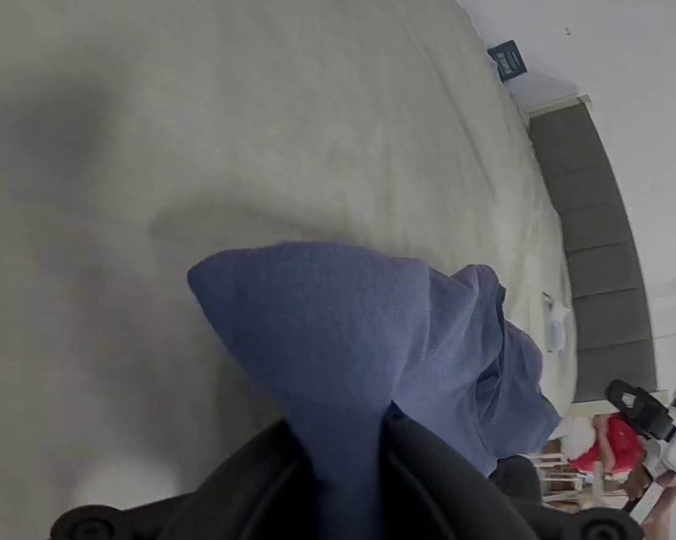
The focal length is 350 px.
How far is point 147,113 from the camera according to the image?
0.11 meters

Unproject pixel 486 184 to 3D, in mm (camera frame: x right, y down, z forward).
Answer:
(195, -111, 415)

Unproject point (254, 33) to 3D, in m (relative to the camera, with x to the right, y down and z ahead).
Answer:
(-0.045, -0.122, 0.148)

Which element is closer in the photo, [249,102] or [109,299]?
[109,299]

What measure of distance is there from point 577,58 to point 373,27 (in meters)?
1.28

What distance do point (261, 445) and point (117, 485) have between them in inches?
2.28

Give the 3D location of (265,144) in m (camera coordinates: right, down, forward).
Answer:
(-0.034, -0.057, 0.149)

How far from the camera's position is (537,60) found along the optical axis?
3.316 ft

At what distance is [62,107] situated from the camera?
84 mm

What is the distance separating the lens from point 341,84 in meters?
0.20

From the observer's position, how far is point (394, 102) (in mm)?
251

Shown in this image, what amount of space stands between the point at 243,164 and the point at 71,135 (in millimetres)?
72

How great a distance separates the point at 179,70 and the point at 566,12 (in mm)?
1346

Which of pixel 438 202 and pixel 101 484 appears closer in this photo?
pixel 101 484

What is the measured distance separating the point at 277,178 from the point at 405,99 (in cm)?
17.6

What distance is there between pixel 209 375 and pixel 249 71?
13.6 cm

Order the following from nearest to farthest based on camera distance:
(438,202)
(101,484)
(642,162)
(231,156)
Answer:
(101,484)
(231,156)
(438,202)
(642,162)

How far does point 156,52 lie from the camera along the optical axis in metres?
0.11

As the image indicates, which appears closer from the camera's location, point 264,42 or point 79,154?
point 79,154

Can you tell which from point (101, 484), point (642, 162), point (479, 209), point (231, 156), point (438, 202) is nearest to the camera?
point (101, 484)

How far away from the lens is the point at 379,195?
214mm

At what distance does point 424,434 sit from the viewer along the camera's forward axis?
80mm

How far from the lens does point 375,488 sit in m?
0.08
